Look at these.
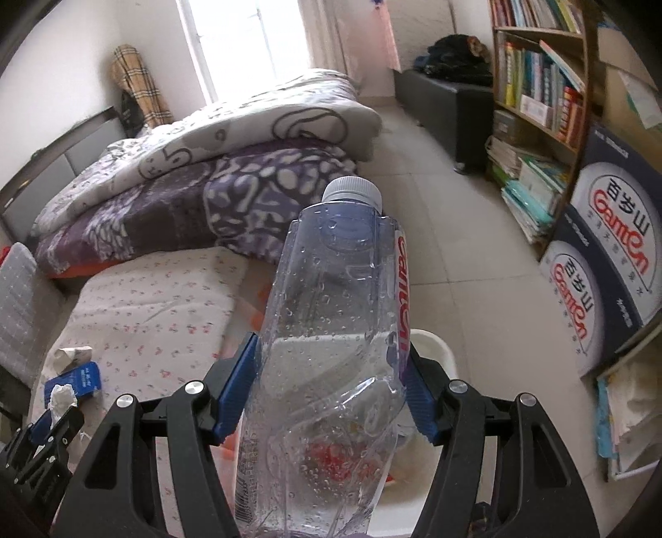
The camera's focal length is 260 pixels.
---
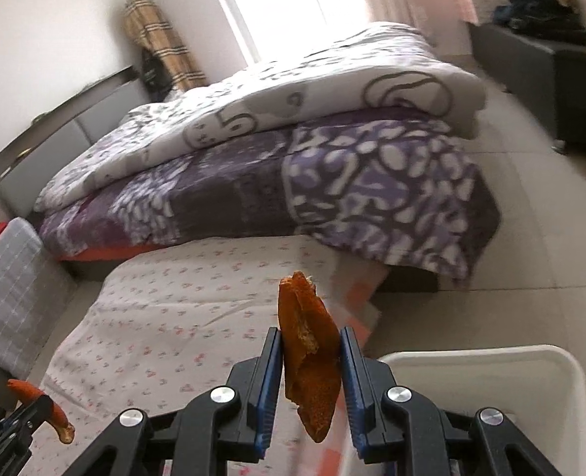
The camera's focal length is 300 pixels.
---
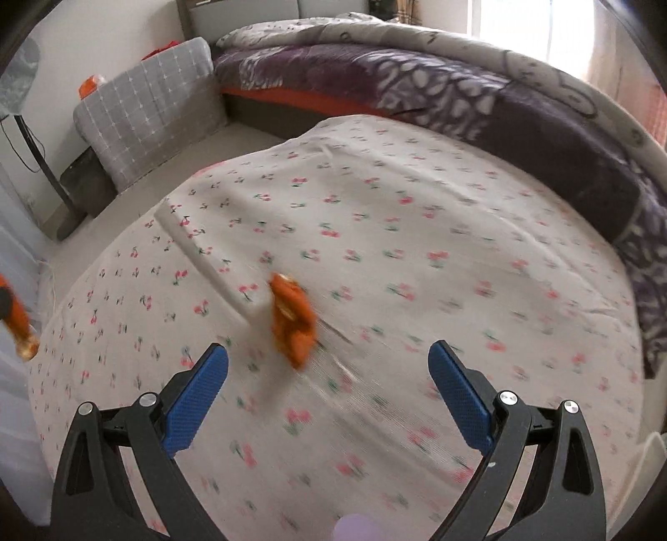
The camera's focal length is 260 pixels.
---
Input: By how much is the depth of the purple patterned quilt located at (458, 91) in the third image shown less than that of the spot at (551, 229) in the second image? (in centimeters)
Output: 27.1 centimeters
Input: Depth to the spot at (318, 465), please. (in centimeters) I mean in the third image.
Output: 11.9 centimeters
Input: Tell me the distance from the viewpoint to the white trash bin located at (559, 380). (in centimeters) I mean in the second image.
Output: 18.4 centimeters
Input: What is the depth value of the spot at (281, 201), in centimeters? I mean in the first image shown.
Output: 39.9 centimeters
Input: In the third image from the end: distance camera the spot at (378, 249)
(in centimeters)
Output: 10.7 centimeters
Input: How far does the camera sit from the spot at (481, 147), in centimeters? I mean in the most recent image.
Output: 30.8 centimeters
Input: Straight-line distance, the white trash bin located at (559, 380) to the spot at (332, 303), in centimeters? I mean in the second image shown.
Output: 29.0 centimeters
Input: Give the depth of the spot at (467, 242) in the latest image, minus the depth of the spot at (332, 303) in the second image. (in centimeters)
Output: -19.6 centimeters
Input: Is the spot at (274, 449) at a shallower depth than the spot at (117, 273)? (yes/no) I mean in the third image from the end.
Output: yes
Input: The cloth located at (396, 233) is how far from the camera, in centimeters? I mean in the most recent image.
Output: 20.2 centimeters
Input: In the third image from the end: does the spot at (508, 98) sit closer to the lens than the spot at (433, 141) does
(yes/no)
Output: yes
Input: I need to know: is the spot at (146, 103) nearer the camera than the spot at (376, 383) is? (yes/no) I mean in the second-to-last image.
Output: no
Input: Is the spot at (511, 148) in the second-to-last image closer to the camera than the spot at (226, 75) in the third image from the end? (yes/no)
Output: yes
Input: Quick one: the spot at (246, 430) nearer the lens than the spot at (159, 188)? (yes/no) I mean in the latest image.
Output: yes
